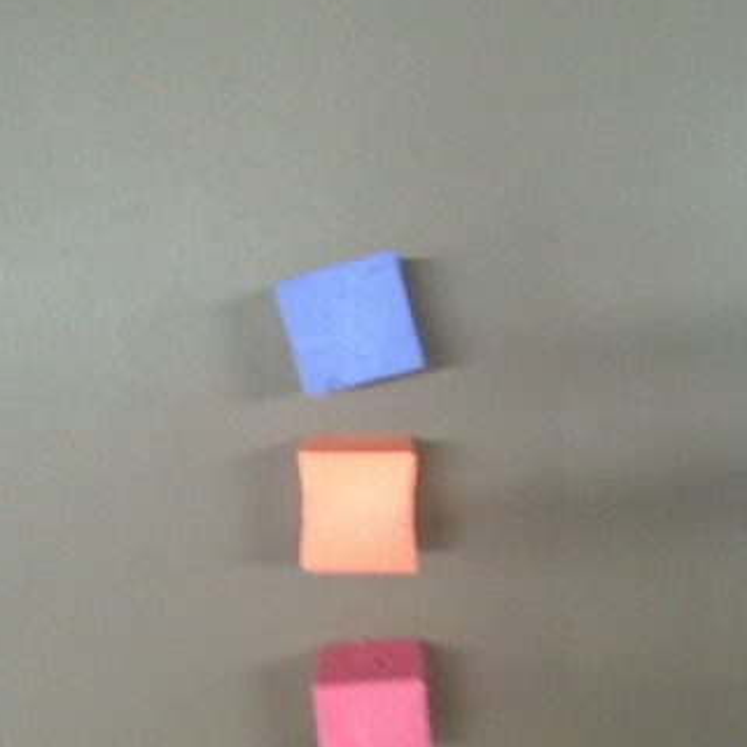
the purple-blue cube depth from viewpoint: 448 mm
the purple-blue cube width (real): 61 mm
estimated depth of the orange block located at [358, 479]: 475 mm
